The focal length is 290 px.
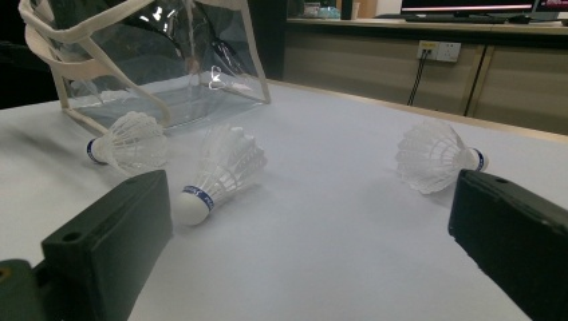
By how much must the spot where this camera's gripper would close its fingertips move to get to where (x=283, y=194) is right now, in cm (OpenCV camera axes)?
(-0.9, 2.3, 13.9)

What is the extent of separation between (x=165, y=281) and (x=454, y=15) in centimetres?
169.6

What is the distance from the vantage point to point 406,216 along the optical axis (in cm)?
22.4

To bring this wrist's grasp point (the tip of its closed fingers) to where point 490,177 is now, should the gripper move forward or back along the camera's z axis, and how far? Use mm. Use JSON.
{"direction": "back", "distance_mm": 37}

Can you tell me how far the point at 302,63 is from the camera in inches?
71.83

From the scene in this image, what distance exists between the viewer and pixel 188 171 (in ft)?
0.942

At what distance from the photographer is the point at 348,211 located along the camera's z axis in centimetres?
22.9

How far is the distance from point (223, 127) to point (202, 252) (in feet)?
0.328

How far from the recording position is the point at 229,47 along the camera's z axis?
424 millimetres

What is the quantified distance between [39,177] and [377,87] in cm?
155.9

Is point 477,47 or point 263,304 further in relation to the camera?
point 477,47

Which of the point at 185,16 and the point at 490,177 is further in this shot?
the point at 185,16

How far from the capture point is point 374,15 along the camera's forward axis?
177.7cm

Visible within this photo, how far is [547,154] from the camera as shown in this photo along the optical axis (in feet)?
1.034

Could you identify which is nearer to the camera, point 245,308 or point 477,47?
point 245,308

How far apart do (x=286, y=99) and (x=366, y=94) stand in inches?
49.62

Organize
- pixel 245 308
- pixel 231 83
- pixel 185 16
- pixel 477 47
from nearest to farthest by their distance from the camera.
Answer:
pixel 245 308 < pixel 185 16 < pixel 231 83 < pixel 477 47

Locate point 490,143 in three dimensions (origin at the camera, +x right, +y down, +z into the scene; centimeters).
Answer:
(24.5, -1.9, 34.1)

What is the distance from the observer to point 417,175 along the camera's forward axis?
27.3 cm

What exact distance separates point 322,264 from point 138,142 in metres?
0.196

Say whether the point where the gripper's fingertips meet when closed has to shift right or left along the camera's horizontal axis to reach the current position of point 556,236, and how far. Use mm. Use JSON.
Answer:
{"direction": "right", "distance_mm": 42}

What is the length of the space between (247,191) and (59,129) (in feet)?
1.004

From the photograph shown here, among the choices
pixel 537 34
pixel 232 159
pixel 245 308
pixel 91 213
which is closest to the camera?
pixel 91 213

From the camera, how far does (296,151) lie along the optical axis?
32.4 centimetres

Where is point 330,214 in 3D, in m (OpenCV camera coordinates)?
(0.036, 0.043, 0.227)

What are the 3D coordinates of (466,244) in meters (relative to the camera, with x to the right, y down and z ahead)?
(0.049, 0.023, 0.077)

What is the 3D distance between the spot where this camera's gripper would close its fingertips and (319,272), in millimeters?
91
